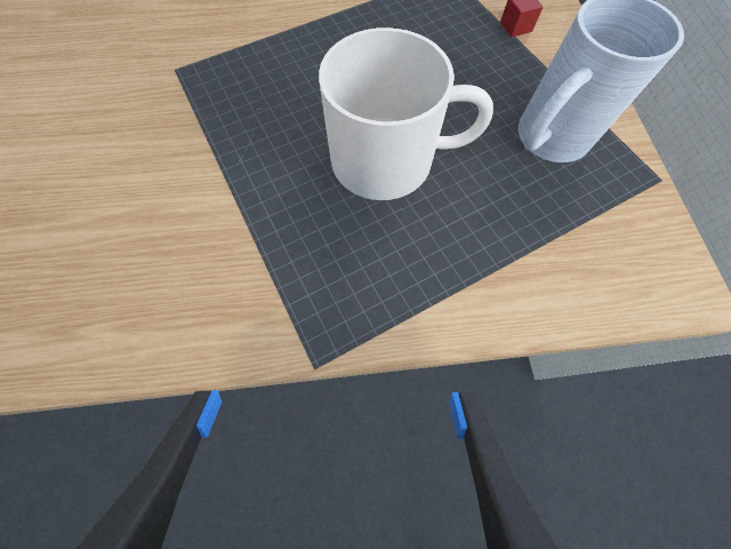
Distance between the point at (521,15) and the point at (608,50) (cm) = 16.9
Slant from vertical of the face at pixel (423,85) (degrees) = 0
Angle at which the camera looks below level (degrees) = 69
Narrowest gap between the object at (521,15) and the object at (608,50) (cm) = 9.6
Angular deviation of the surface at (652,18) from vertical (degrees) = 0
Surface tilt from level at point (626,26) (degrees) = 90
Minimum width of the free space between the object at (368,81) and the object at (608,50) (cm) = 2.9
